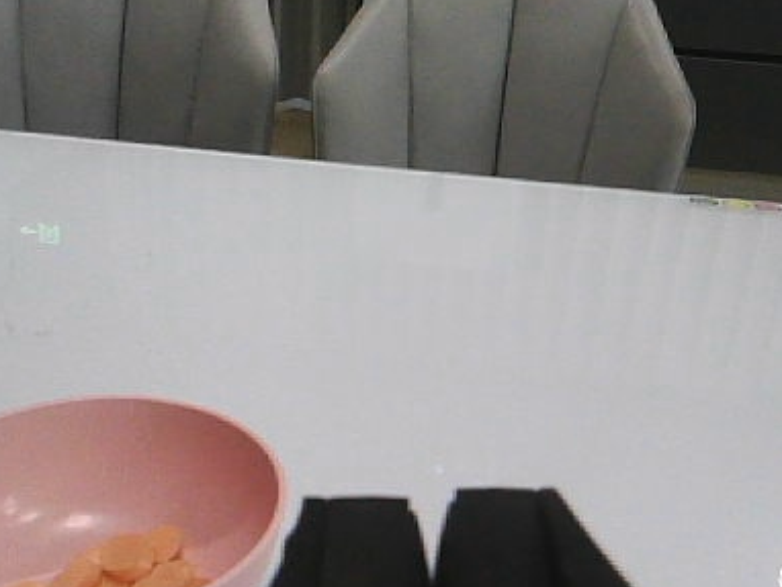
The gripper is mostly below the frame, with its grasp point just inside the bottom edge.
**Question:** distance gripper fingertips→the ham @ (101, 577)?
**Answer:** Distance is 28.4 cm.

